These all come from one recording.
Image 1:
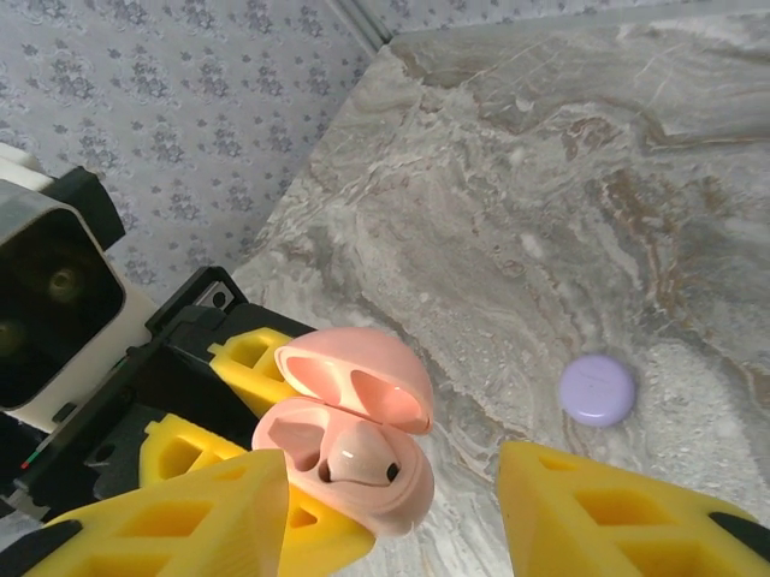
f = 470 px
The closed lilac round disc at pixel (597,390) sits 26.4 cm from the gripper's fingertips.
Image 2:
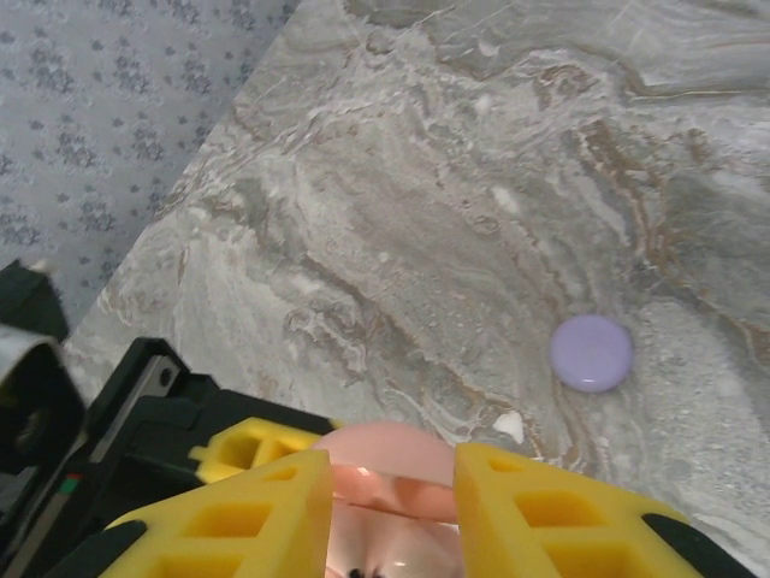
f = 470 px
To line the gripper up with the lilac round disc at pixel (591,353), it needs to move 12.6 cm right.
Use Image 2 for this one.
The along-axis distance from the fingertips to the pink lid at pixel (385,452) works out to 1.5 cm.
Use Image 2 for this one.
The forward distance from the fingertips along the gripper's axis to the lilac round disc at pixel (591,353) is 17.6 cm.
